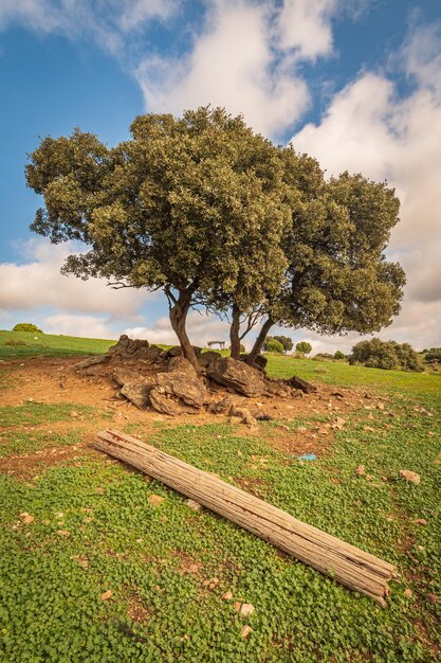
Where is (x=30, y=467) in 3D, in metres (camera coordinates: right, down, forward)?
(-4.92, 3.51, 8.84)

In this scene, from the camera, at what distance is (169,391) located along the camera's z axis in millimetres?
14562

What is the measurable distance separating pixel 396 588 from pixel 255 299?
43.6ft

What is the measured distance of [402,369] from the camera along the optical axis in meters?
63.1

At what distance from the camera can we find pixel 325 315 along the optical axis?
67.9 feet

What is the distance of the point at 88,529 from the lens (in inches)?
261

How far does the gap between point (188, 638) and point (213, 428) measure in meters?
7.66

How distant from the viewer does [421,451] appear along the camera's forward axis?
11102 millimetres

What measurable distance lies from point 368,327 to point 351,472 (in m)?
14.6

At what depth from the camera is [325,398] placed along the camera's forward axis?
60.6 feet

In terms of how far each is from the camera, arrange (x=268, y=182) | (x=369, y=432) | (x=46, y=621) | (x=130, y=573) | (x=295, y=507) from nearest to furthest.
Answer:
(x=46, y=621) < (x=130, y=573) < (x=295, y=507) < (x=369, y=432) < (x=268, y=182)

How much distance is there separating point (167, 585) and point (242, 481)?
3317 mm

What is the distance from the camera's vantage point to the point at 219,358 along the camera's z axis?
20.4 m

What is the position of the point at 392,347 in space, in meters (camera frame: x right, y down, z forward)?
(32.26, 3.07, 63.97)

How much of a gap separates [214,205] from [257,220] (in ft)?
6.61

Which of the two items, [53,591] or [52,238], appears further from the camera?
[52,238]

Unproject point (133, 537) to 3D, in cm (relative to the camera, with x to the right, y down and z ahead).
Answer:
(-167, 395, 657)

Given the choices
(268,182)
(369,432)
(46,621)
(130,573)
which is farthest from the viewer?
(268,182)

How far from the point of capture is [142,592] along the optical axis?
17.7 ft

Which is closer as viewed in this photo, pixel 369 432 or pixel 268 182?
pixel 369 432

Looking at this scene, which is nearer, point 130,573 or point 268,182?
point 130,573

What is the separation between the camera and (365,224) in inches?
875

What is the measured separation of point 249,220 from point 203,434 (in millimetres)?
9028
